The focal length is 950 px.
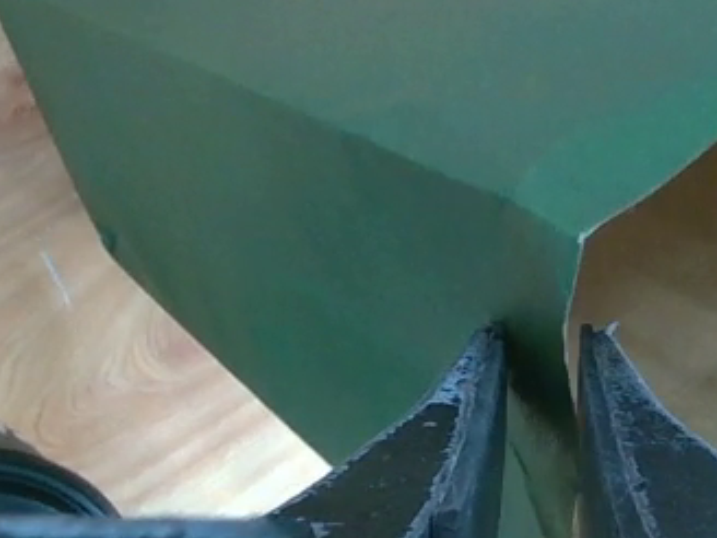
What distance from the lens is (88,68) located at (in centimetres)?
28.1

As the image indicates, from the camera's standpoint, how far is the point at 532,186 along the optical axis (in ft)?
0.409

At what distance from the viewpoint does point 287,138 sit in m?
0.180

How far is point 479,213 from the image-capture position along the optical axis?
0.429 ft

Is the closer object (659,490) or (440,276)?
(659,490)

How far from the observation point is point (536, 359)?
0.133 meters

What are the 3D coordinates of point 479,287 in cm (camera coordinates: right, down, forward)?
(1.8, 0.3, 13.9)

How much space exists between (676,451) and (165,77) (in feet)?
0.545

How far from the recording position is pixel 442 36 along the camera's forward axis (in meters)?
0.179

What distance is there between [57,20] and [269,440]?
199 mm

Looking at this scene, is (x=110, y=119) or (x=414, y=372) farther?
(x=110, y=119)

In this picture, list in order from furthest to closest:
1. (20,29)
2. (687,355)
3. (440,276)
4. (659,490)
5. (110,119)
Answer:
(20,29) → (110,119) → (687,355) → (440,276) → (659,490)

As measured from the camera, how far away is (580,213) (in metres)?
0.117

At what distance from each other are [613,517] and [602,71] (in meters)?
0.090

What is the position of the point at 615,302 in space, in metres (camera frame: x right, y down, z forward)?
(0.076, 0.010, 0.272)

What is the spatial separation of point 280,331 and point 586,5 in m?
0.108

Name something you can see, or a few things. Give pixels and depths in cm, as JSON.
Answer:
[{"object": "green paper bag", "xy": [436, 27], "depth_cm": 18.4}]

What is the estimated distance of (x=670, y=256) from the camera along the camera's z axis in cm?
27.9
